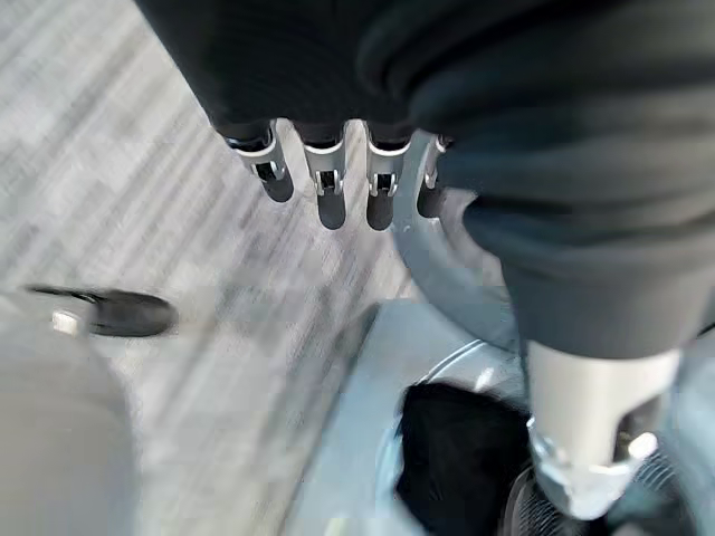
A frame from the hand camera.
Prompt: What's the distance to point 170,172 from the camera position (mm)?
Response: Around 544 mm.

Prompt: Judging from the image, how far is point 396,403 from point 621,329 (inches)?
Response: Estimated: 22.7 in.

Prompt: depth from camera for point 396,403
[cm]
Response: Its depth is about 60.0 cm.

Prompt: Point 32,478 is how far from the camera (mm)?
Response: About 138 mm.

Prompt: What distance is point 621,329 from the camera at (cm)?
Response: Somewhere near 5.5 cm.

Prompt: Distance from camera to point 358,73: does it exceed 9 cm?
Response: no

